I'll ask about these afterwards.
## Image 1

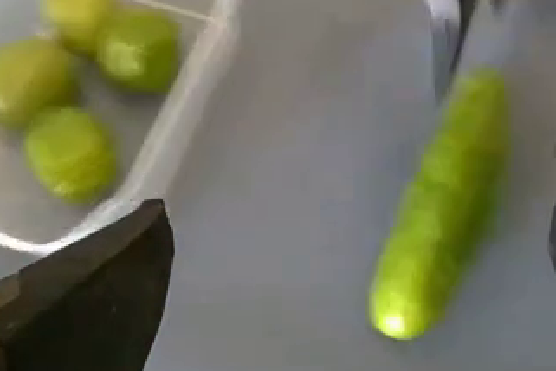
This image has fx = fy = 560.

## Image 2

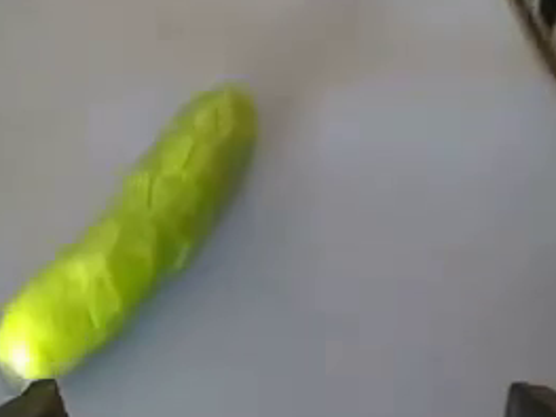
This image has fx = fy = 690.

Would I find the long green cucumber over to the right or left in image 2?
left
